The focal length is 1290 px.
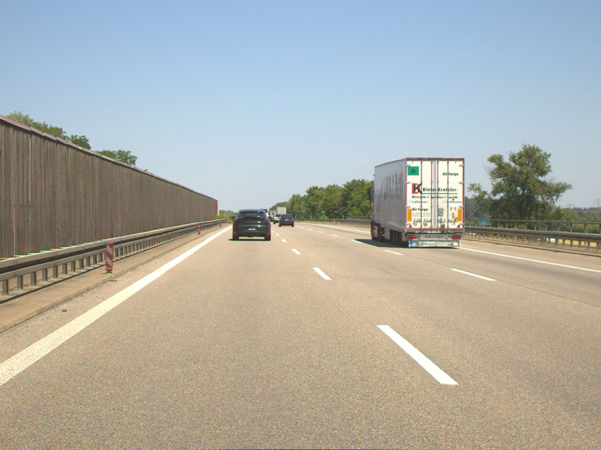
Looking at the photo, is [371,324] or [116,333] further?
[371,324]

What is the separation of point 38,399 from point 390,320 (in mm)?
8718

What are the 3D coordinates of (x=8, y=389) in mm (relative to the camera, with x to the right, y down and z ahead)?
(-2462, 1381, 10836)

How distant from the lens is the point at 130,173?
4962cm

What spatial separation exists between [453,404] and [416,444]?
1748mm

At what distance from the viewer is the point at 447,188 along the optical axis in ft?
181

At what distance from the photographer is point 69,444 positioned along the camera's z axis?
8377 mm

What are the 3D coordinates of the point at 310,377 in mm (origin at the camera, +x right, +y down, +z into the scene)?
(87, 1395, 11859)

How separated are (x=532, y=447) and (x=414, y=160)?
49.5 meters

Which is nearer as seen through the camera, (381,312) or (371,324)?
(371,324)

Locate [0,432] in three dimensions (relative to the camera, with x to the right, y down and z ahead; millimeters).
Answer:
(-2043, 1405, 8773)

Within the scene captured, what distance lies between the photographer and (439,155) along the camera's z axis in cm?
5514

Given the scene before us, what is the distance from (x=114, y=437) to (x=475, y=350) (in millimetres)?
6397

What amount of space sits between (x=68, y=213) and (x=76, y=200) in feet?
4.83

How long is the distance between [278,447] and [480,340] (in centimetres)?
726

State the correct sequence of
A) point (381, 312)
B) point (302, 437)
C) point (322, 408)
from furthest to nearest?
point (381, 312)
point (322, 408)
point (302, 437)

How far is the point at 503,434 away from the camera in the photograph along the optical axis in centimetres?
891

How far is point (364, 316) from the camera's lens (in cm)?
1867

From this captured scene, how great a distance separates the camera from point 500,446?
846 centimetres

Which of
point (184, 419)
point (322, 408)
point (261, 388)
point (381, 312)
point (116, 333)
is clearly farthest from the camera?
point (381, 312)

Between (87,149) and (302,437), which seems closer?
(302,437)

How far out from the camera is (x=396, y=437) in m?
8.82

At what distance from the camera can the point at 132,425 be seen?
9192mm
